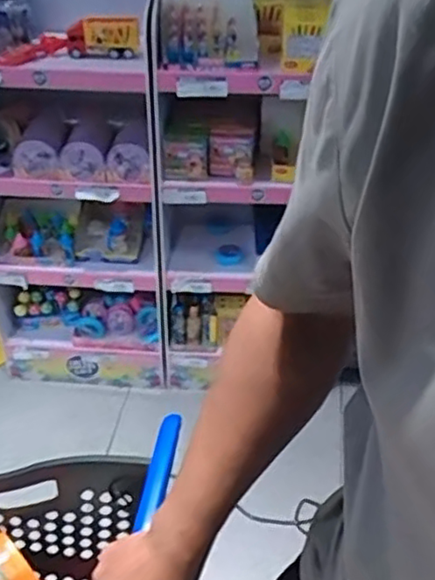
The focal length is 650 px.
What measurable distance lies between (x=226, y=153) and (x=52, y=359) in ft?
2.450

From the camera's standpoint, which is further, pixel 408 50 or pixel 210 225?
pixel 210 225

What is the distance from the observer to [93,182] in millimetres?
1438

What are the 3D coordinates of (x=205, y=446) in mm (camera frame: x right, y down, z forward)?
(-10, 125, 521)

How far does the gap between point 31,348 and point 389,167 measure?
1.624 m

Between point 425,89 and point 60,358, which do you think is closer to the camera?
point 425,89

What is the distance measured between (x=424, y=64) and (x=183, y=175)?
1270 millimetres

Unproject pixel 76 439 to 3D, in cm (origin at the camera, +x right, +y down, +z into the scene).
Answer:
(-37.4, 39.6, 172.8)

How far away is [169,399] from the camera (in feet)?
5.955

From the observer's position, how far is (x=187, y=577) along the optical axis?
0.527 meters

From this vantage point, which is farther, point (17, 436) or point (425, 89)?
point (17, 436)

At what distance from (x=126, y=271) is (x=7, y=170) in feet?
1.252

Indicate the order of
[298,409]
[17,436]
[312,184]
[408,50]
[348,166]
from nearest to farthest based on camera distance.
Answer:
[408,50]
[348,166]
[312,184]
[298,409]
[17,436]

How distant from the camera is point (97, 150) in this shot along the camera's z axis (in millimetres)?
1422

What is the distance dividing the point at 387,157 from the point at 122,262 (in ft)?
4.714

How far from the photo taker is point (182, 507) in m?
0.527

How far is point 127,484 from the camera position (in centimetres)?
96.5

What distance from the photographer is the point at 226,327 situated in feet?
5.720

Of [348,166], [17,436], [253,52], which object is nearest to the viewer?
[348,166]

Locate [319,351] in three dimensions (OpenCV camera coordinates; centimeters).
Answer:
(7.5, 4.5, 48.5)

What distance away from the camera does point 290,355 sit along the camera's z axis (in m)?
0.479

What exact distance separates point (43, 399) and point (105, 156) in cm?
71.3

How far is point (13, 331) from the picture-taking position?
1757mm
